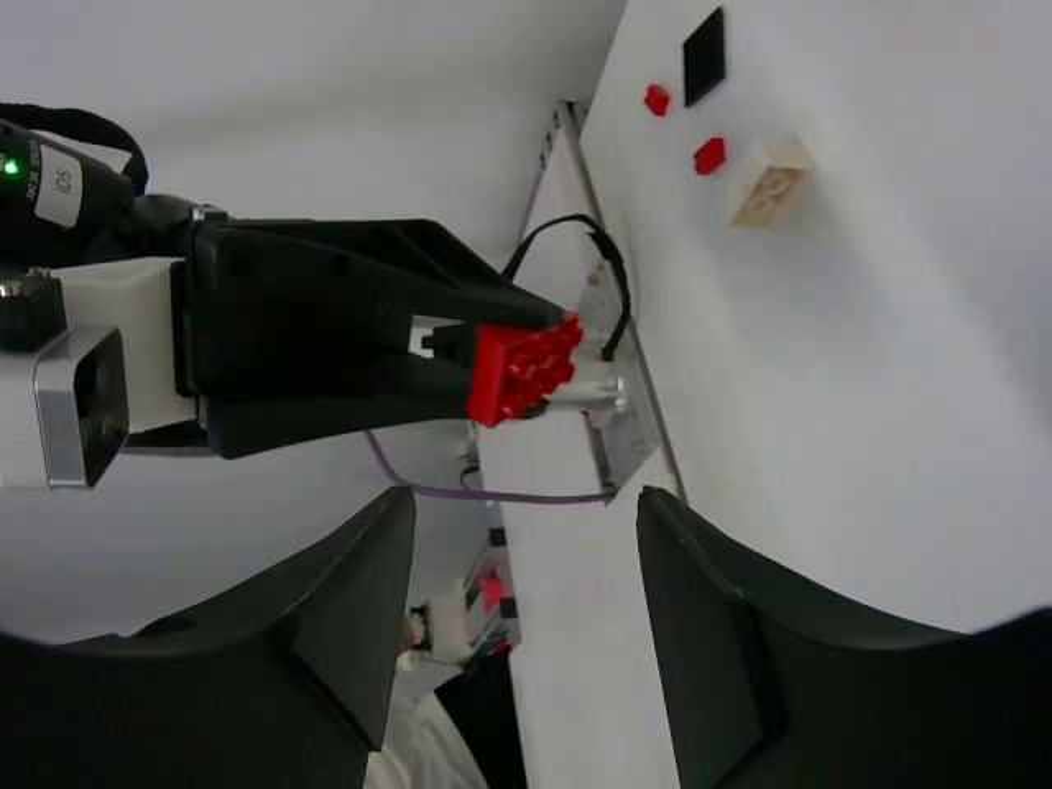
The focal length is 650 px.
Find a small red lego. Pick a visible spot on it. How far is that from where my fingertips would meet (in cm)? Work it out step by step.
Where the fingertips would meet: pixel (525, 496), depth ≈ 14.9 cm
Small red lego: pixel (710, 156), depth ≈ 43.2 cm
Ahead = object depth − fingertip depth = 43.2 − 14.9 = 28.3 cm
Right of the fingertips ≈ 11.9 cm
Down from the fingertips ≈ -18.6 cm
Total distance = √(ahead² + right² + down²) = √(28.3² + 11.9² + (-18.6)²) = 35.9 cm
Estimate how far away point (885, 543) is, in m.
0.309
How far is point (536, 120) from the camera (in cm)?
75.7
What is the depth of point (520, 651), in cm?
93.2
